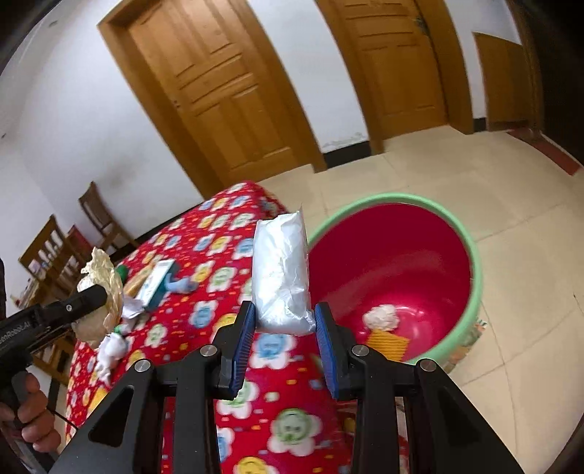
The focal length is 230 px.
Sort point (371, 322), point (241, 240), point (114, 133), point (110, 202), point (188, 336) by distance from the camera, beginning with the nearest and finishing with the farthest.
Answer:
1. point (188, 336)
2. point (241, 240)
3. point (371, 322)
4. point (114, 133)
5. point (110, 202)

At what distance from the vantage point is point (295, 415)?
129 millimetres

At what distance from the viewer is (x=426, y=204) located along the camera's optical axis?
0.240m

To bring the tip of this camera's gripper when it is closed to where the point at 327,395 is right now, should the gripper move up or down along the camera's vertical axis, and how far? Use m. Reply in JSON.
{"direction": "down", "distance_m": 0.074}

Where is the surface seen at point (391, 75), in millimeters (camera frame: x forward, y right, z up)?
(1169, 778, 1297)

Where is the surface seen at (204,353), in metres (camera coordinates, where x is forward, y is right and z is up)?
(0.073, -0.031, -0.038)

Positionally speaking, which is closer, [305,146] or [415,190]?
[415,190]

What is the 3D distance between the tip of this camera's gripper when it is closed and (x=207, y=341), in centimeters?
13.1

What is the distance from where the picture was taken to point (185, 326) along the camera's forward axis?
0.237m

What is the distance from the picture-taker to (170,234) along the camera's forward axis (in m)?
0.448

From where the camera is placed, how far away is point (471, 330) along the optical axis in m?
0.139

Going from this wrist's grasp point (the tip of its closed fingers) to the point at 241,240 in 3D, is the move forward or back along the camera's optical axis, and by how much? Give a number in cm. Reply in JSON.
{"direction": "forward", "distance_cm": 17.6}

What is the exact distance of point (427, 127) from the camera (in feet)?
4.691

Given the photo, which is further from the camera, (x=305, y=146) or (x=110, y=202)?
(x=110, y=202)

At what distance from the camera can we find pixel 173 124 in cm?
133.2

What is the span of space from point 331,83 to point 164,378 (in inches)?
59.94

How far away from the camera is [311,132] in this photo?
1.342 meters

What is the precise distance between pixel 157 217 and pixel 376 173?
6.048 ft

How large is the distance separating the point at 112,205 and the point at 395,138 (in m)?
2.607

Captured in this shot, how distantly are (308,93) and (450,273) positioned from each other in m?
1.350

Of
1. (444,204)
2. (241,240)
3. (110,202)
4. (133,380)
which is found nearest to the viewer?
(133,380)

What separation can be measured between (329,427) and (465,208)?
3.717ft

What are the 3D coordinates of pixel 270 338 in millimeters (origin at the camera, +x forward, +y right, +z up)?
(184, -14, -77)

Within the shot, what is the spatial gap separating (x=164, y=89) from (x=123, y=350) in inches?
71.73

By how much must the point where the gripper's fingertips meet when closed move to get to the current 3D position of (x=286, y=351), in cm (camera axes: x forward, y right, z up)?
(4.1, -0.1, -4.6)

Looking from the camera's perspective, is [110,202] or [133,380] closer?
[133,380]

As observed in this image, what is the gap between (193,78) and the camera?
1188mm
